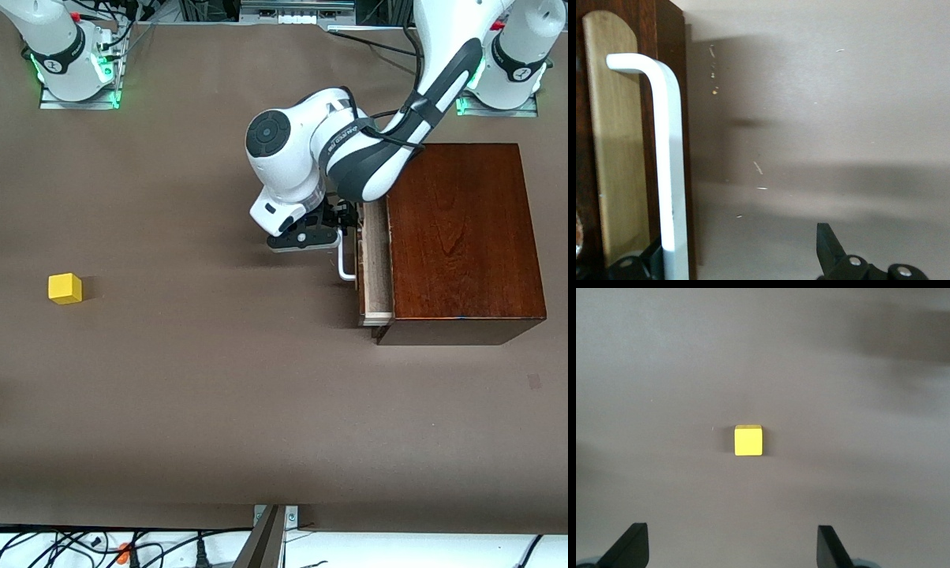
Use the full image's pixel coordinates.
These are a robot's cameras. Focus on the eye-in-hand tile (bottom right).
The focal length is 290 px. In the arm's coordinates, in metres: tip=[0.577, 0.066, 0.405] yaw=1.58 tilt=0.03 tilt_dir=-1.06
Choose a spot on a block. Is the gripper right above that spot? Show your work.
Block: at (748, 441)
Spot straight below the gripper: (751, 435)
Gap right in the image ≈ -0.005 m
Gap up in the image ≈ -0.012 m
Image right, in the arm's axes = (cos(yaw), sin(yaw)) = (cos(1.58), sin(1.58)) = (-0.009, 1.000)
Image up, in the arm's axes = (-sin(yaw), cos(yaw)) = (-1.000, -0.009)
Move = gap right × image right + gap up × image up = -0.005 × (-0.009, 1.000) + (-0.012) × (-1.000, -0.009) = (0.012, -0.005) m
New position = tip + move = (0.577, 0.066) + (0.012, -0.005) = (0.589, 0.061) m
Length of the move = √(0.012² + (-0.005)²) = 0.013 m
Lined up (within 0.02 m)? 0.013 < 0.02, so yes
